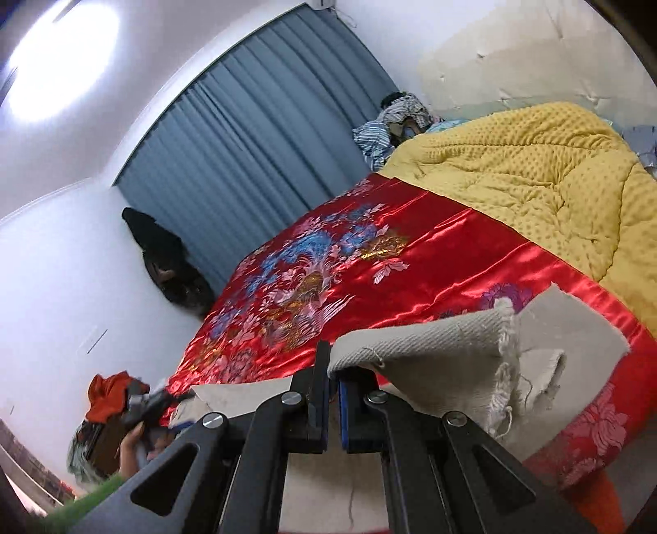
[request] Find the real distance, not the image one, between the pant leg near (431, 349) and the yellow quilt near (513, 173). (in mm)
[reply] My estimate is 604mm.
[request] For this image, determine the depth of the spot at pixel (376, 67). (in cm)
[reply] 172.8cm or so.
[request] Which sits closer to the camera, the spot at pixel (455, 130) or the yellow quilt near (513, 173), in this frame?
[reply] The yellow quilt near (513, 173), I think.
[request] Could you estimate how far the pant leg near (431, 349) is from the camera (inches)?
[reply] It's 3.5in away.
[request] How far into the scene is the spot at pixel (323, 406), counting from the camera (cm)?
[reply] Somewhere near 7.7cm.
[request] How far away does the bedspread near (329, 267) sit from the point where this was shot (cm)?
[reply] It's about 66.9cm away.
